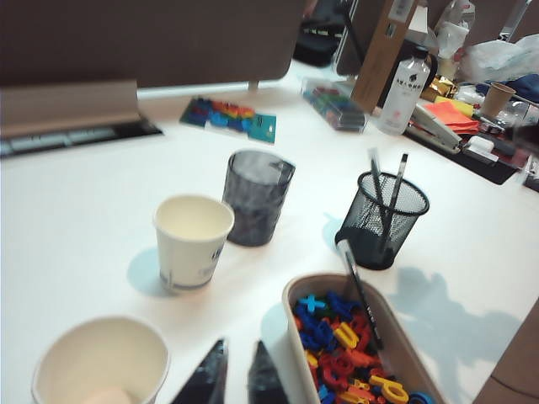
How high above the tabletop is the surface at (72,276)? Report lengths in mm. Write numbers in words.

Zero millimetres.

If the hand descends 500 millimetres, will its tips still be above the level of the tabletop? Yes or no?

No.

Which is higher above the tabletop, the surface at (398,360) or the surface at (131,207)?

The surface at (398,360).

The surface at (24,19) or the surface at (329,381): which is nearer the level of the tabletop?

The surface at (329,381).

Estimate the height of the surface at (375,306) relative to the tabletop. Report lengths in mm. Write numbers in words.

Thirty-eight millimetres.

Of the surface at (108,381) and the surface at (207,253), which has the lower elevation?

The surface at (108,381).

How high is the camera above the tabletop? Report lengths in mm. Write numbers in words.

Three hundred seventeen millimetres.

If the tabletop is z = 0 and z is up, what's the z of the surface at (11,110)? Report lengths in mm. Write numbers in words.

Twenty-two millimetres.

